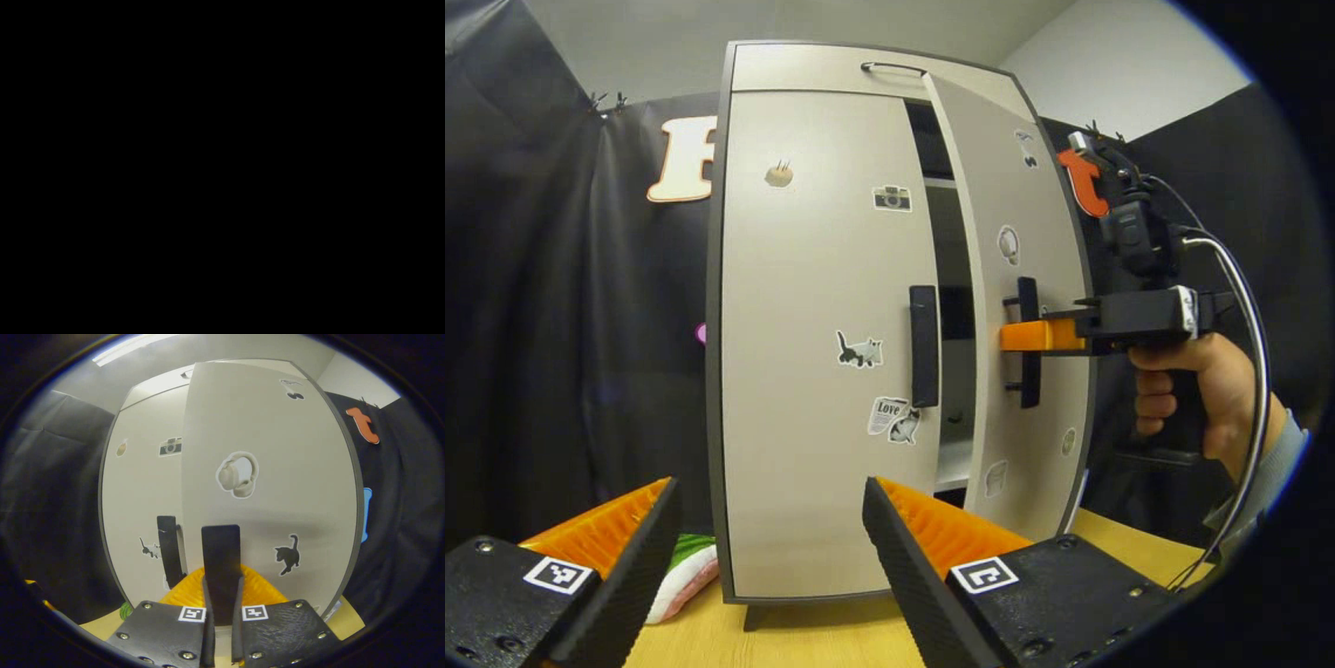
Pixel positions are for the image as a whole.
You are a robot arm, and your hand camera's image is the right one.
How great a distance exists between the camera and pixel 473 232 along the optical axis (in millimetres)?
264

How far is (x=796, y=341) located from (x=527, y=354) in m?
0.541

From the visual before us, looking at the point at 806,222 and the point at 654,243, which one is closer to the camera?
the point at 806,222

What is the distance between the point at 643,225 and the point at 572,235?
0.575 ft

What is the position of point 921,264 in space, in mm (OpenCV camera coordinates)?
(39, -91, 436)

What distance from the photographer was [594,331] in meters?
0.654

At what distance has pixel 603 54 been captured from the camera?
0.703 metres

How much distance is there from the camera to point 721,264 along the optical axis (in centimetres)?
36.4

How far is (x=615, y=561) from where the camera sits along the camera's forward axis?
0.062 meters

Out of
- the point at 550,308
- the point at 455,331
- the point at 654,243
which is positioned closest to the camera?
the point at 455,331

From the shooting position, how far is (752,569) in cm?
37.2

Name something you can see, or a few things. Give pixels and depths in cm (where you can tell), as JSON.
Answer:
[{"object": "wooden table", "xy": [788, 665]}, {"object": "shoe cabinet", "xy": [833, 360], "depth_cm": 39.8}]

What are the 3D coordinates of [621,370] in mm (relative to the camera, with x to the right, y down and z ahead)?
(-589, 104, 679)

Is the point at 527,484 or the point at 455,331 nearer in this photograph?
the point at 455,331

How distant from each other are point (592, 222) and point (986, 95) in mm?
933

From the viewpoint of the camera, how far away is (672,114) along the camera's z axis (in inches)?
29.00

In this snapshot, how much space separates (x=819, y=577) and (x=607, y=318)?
0.749m

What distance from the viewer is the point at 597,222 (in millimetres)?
660
